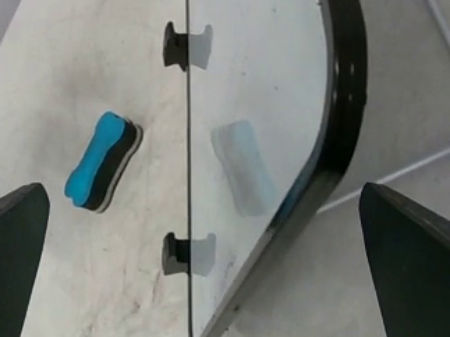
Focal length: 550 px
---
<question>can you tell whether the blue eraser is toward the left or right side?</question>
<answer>Left</answer>
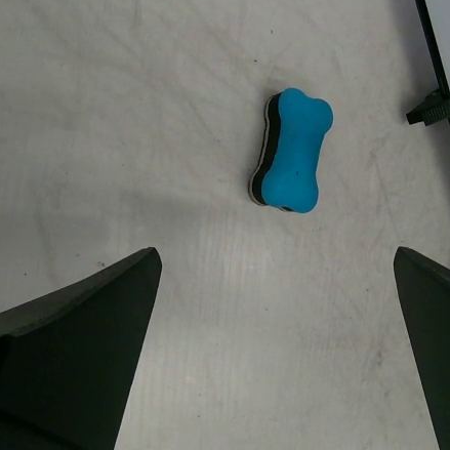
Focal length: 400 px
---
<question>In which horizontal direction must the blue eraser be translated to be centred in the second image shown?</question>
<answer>Left</answer>
